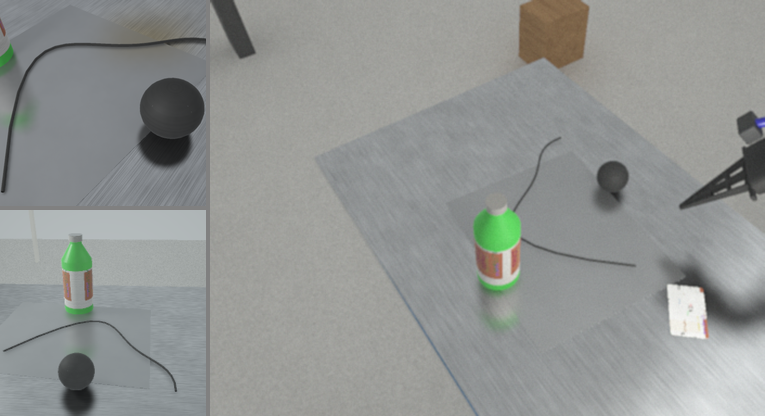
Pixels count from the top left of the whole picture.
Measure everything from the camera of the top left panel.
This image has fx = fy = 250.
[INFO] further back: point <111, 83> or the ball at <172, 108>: Point <111, 83>
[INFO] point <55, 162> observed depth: 24.5 centimeters
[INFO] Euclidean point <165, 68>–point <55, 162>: 17.8 centimeters
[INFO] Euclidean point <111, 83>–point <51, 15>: 20.3 centimeters
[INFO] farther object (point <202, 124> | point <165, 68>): Point <165, 68>
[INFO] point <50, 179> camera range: 23.3 centimeters
